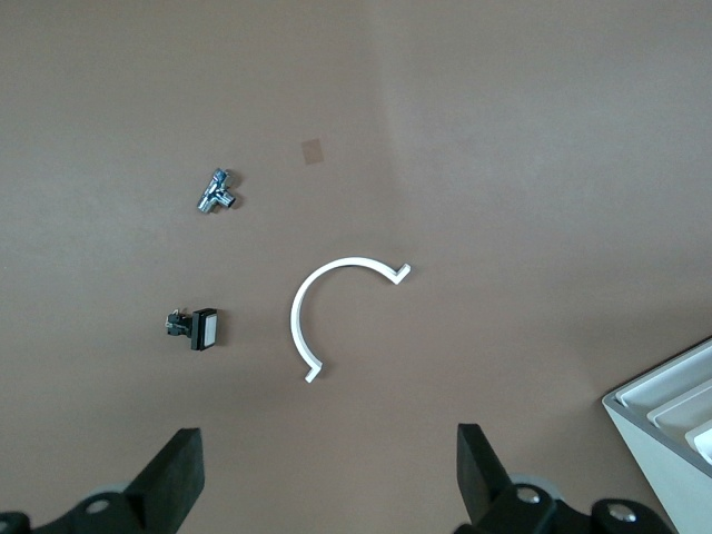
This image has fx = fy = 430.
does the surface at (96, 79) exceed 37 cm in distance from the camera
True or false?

True

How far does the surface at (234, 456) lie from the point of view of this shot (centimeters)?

59.0 cm

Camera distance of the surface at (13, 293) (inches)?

22.6 in

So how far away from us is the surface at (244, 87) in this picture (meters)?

0.540 m

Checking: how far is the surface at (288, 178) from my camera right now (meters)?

0.551 m

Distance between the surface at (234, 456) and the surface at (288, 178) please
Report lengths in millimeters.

384 mm

